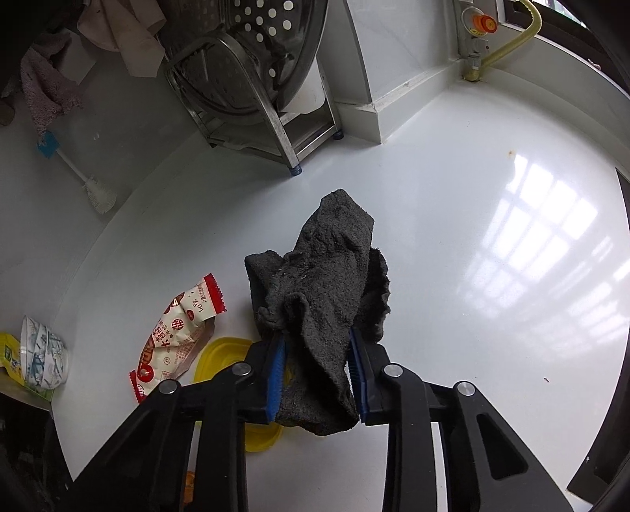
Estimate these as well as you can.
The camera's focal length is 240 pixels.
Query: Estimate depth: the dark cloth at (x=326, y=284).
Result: about 10.5 cm
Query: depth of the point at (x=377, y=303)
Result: about 11.6 cm
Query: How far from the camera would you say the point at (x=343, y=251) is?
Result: about 11.5 cm
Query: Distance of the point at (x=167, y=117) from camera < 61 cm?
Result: yes
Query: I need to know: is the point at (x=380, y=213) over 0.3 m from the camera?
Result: no
